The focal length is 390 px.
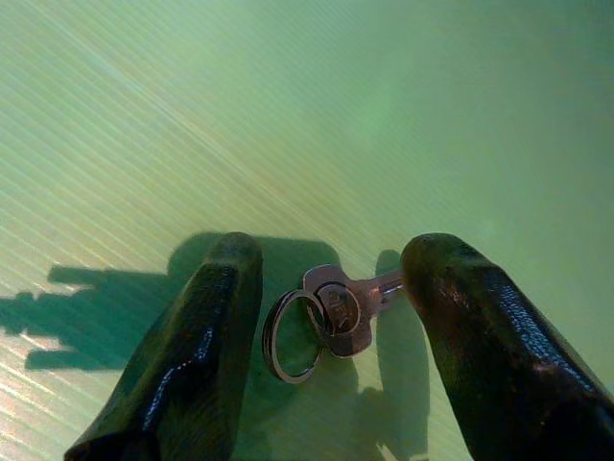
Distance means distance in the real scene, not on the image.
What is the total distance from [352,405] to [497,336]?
0.06 m

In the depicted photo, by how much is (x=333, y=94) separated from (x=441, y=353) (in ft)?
0.30

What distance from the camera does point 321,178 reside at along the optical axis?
4.88 inches

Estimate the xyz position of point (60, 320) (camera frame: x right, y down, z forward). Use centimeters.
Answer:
(-5.6, 2.1, 8.8)

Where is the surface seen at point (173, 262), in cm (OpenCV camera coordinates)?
(-3.5, 0.9, 10.1)

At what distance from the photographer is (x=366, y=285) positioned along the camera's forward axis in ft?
0.39

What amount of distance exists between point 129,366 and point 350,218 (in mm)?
79

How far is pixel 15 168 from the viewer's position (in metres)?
0.09

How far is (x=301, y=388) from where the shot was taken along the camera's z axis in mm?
104

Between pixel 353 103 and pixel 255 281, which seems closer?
pixel 255 281

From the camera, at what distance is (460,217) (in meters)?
0.15

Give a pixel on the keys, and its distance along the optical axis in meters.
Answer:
[337, 310], 0.110 meters

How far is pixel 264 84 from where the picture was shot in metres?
0.12

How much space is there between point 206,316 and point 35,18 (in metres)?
0.10

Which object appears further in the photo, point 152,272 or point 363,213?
point 363,213

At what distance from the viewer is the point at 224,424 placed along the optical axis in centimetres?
6.9

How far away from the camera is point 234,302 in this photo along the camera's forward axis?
0.07 m

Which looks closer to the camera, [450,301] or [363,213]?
[450,301]
